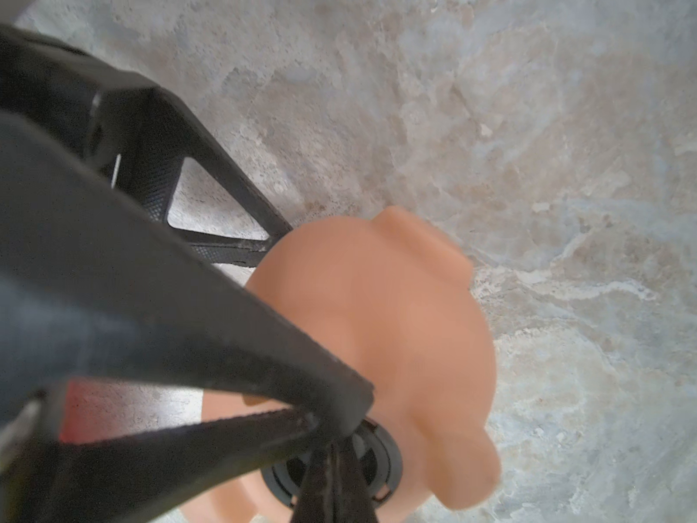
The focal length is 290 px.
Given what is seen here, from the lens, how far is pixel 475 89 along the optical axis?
180mm

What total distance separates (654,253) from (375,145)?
19.2 cm

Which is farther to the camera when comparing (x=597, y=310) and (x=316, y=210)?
(x=597, y=310)

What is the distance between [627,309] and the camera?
20.4 cm

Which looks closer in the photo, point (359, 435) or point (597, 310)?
point (359, 435)

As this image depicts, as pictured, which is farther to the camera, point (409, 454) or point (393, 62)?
point (393, 62)

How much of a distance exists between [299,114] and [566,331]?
0.694ft

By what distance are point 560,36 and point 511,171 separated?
74 millimetres

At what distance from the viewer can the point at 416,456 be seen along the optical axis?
0.277ft

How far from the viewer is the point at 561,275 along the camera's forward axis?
0.196 m

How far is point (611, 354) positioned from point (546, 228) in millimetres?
94

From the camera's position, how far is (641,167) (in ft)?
0.643

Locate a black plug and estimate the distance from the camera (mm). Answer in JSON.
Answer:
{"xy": [382, 456], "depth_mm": 86}

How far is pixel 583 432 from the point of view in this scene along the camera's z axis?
208mm

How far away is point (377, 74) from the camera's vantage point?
0.173 metres

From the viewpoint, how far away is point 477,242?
0.188 meters

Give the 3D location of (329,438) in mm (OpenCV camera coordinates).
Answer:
(-5, 43, 74)

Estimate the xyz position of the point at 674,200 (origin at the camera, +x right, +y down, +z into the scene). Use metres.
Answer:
(0.204, -0.035, 0.200)
